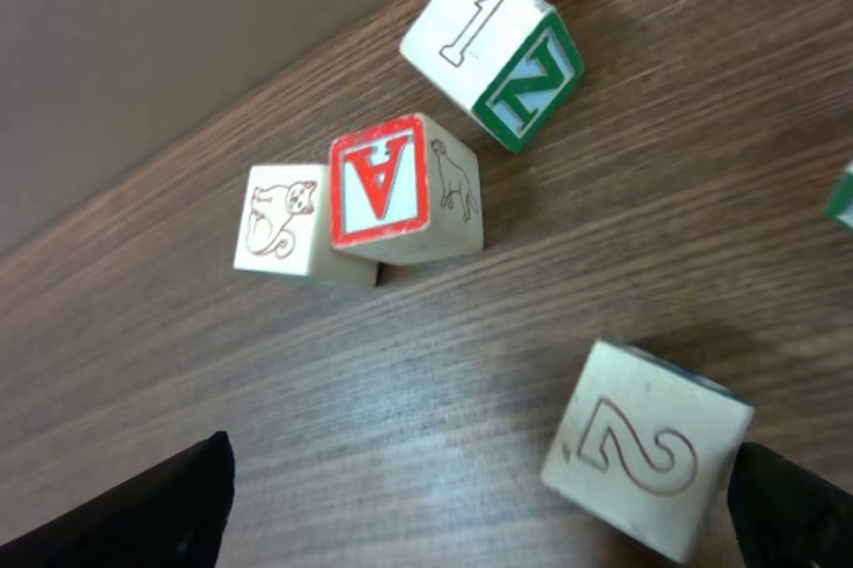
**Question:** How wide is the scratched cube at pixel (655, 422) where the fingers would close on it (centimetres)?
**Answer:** 3.0 centimetres

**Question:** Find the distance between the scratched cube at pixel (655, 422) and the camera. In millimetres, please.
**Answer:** 96 millimetres

